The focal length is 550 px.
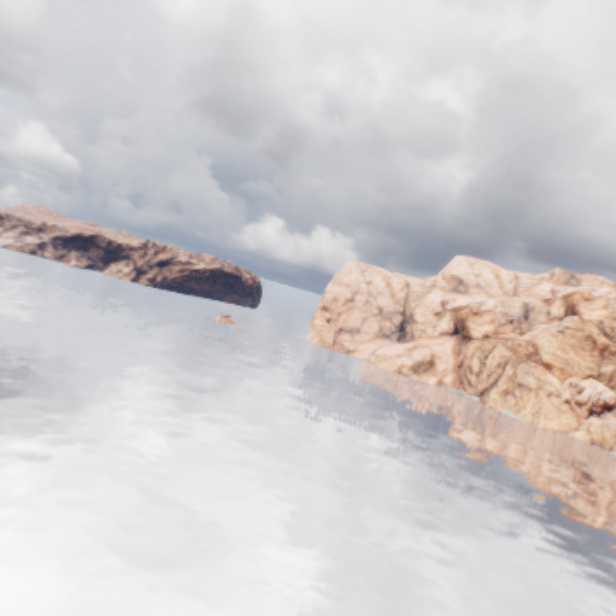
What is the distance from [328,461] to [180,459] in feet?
64.3

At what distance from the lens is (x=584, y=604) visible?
49667 millimetres

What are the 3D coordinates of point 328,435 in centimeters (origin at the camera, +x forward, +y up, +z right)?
(7774, -1800, 290)

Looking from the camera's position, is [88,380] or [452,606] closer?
[452,606]

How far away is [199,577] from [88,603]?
765cm

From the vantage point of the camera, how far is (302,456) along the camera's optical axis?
2616 inches

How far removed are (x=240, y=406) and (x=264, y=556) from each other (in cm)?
3788

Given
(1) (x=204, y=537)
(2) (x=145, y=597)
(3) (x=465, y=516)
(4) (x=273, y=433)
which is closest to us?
(2) (x=145, y=597)

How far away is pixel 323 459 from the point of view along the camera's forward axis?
6737 cm

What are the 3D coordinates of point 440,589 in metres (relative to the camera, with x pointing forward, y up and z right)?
(45.19, -22.76, 10.72)

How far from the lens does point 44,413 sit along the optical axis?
57269 millimetres

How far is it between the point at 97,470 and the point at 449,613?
30.9 m

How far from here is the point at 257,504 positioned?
166 feet

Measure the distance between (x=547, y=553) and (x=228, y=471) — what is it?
3453 cm

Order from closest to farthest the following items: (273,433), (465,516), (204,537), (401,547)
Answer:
(204,537)
(401,547)
(465,516)
(273,433)

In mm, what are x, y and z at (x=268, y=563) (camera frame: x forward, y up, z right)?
(41715, -19148, -2962)

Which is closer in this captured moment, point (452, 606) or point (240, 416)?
point (452, 606)

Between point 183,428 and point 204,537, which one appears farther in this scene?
point 183,428

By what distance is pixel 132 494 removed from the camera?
45911 mm

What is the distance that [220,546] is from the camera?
4213cm

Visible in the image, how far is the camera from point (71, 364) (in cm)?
7622

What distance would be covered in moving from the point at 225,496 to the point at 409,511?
2077 cm

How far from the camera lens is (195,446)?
2372 inches
